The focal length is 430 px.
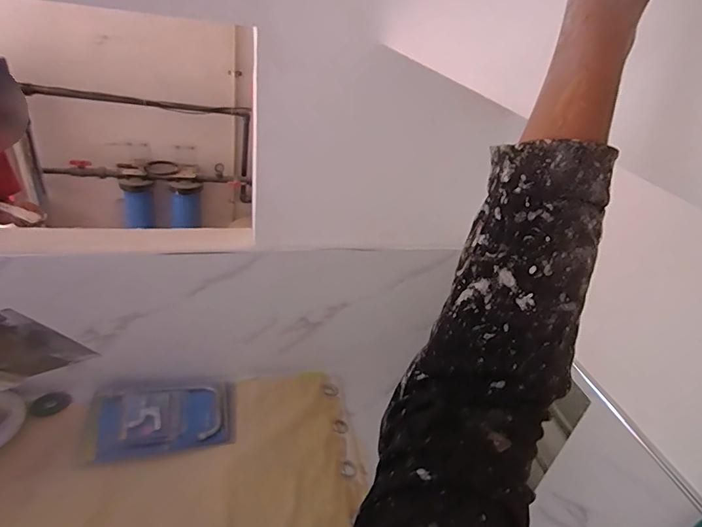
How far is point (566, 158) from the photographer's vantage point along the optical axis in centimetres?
25.0

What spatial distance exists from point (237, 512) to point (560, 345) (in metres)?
1.124

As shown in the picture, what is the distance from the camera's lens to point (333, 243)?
4.380 feet

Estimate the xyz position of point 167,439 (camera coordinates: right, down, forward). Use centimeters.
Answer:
(-53.3, 51.0, 124.7)

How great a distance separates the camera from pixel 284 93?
110.0cm

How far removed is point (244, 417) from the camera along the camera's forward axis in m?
1.355

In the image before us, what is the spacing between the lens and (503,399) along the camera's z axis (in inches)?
10.04

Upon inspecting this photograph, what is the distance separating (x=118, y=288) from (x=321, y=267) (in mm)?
580

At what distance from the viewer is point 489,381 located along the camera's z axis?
25.9 cm

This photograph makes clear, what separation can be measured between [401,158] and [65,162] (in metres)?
2.005

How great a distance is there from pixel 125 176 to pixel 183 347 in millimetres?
1425

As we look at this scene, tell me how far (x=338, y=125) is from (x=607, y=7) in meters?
0.980

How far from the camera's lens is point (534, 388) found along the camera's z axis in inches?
10.00

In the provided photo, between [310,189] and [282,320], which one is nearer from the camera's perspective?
[310,189]

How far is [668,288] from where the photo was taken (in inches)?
29.70

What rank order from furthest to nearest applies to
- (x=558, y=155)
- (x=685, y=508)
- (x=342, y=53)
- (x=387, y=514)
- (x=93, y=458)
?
(x=93, y=458) → (x=342, y=53) → (x=685, y=508) → (x=558, y=155) → (x=387, y=514)

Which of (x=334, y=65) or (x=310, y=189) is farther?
(x=310, y=189)

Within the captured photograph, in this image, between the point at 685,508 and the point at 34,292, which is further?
the point at 34,292

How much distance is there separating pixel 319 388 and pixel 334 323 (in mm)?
221

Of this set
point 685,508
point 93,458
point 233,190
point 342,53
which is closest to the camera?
point 685,508

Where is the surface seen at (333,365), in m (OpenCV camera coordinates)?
(-0.059, 0.347, 1.460)

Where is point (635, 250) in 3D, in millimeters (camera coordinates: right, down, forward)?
(532, -25, 807)

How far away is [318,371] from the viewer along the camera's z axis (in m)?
1.472
